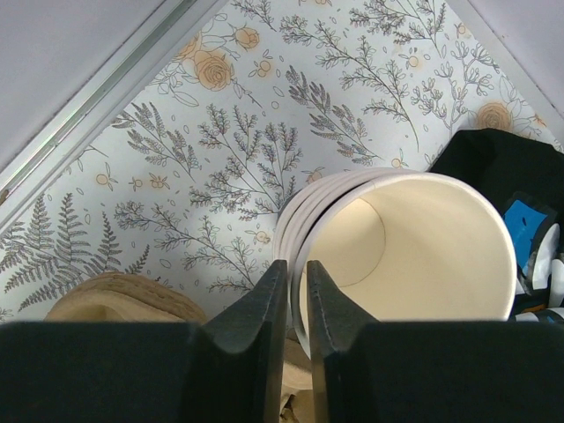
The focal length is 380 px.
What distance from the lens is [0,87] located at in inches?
10.15

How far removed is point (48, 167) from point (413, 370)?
0.342 m

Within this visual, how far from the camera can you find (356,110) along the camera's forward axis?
0.325 m

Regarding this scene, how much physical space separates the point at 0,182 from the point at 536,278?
468mm

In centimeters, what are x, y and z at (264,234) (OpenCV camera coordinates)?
(-1.4, 2.0, 32.7)

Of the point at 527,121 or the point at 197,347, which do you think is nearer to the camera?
the point at 197,347

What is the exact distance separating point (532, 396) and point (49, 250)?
1.138 ft

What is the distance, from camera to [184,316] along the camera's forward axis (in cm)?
25.2

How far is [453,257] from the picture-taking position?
0.586 feet

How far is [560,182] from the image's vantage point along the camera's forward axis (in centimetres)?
30.8

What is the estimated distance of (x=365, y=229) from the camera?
0.772 ft

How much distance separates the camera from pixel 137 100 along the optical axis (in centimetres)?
30.6

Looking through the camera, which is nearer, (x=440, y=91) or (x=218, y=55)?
(x=218, y=55)

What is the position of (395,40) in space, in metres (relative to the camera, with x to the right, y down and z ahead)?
(0.098, -0.148, 0.323)

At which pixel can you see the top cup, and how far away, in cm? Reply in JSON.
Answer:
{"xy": [422, 248], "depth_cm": 20.0}

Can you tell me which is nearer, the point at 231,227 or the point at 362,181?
the point at 362,181

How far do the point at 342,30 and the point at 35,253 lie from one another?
30.8 cm

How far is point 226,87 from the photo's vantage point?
31.2 centimetres
